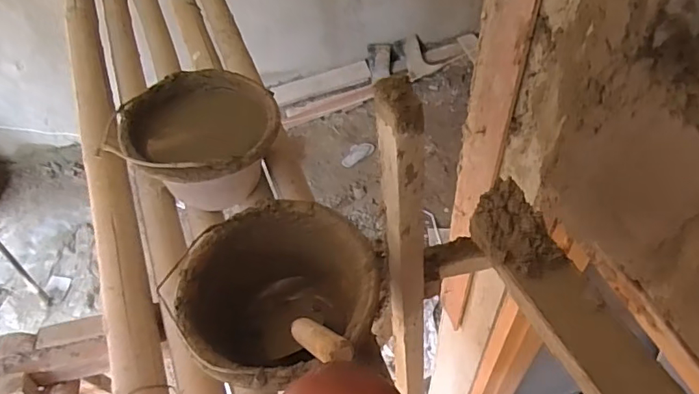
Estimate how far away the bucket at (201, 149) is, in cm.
87.0
